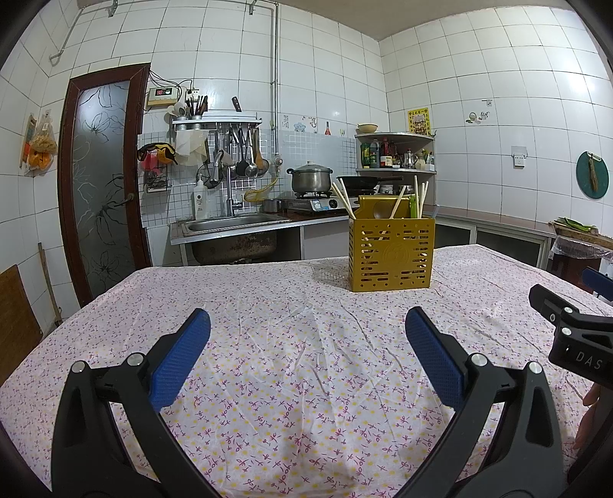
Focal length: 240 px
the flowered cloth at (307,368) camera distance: 22.8 centimeters
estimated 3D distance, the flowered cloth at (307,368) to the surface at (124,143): 158.4 centimeters
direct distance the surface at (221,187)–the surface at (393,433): 152.9 centimeters
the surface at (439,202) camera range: 191.9 centimeters
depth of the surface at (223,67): 125.6 centimeters
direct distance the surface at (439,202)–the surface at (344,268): 186.6 centimeters
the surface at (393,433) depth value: 13.6 centimeters
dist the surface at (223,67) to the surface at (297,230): 130.1 centimeters
